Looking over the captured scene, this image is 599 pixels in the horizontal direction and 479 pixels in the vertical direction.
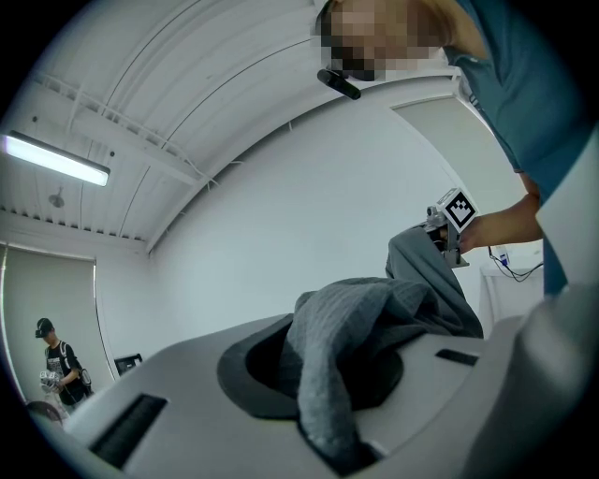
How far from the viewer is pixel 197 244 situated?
1452 mm

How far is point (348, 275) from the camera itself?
2.917ft

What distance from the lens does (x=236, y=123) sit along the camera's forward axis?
108.0cm

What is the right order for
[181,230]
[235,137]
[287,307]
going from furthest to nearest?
[181,230] → [235,137] → [287,307]

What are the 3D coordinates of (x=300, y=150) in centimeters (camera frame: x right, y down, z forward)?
(-0.2, -82.2, 113.8)

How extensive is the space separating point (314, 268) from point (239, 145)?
1362 mm

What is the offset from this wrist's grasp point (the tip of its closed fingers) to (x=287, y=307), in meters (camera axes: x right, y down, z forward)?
(-0.109, 0.448, 0.906)

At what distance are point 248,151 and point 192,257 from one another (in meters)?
1.412

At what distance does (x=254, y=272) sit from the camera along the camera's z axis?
3.770 ft

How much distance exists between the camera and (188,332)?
4.475 ft

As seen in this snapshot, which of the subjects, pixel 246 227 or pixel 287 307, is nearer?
pixel 287 307

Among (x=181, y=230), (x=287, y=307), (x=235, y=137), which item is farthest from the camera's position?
(x=181, y=230)

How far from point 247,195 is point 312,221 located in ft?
2.325

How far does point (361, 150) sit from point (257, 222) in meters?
1.050

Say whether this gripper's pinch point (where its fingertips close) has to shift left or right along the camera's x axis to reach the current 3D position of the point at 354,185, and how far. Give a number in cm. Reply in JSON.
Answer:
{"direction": "right", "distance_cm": 37.6}

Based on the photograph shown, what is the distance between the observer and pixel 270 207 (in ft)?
3.835

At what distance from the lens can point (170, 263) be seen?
1.634 m

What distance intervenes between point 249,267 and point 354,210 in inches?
37.49

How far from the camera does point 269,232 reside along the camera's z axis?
1144 mm

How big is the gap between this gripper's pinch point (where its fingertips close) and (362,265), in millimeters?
858

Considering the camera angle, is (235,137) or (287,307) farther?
(235,137)

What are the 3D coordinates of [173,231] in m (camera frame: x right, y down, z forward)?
(-1.910, -0.151, 1.696)

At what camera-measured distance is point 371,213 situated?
886mm

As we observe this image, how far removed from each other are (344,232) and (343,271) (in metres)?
0.266

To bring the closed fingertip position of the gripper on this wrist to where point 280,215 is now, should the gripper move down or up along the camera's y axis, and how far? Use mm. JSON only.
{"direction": "up", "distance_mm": 264}

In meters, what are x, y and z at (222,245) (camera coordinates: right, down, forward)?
(-0.788, 0.040, 1.307)

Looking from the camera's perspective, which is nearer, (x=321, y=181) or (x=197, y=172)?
(x=321, y=181)
